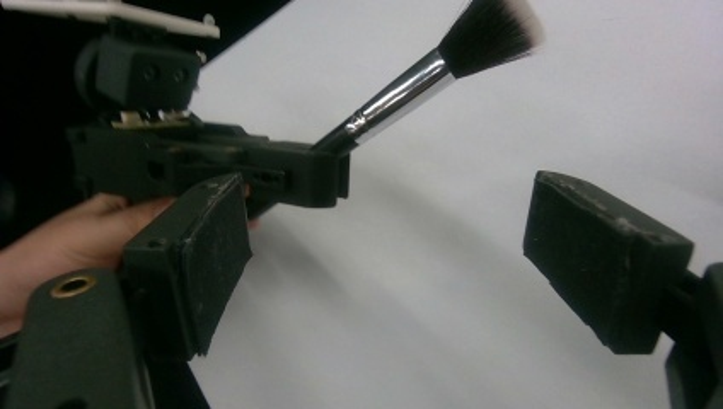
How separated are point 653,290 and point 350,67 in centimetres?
34.9

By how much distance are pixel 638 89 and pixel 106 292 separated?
301 mm

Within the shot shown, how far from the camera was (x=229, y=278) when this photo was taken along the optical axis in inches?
3.41

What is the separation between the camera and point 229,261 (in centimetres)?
8.7

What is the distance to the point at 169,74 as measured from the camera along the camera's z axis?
0.19 meters

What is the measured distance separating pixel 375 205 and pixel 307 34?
28.5 cm

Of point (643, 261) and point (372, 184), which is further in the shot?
point (372, 184)

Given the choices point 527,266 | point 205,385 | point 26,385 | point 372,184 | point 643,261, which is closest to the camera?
point 26,385

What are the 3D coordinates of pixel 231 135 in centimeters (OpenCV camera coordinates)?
(-7.2, -3.8, 20.5)

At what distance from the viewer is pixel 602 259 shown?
76mm

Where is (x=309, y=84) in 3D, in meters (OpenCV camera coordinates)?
(-0.053, -0.124, 0.382)

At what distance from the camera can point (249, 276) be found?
264 mm

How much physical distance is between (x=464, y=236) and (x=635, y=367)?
0.10 meters

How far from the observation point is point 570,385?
0.531 ft

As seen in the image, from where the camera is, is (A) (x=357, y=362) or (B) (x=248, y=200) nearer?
(B) (x=248, y=200)

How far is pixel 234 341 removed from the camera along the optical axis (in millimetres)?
237

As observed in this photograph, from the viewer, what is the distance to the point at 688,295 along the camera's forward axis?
2.59 inches

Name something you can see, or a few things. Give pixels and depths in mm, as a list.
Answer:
- brush [427,72]: 134 mm
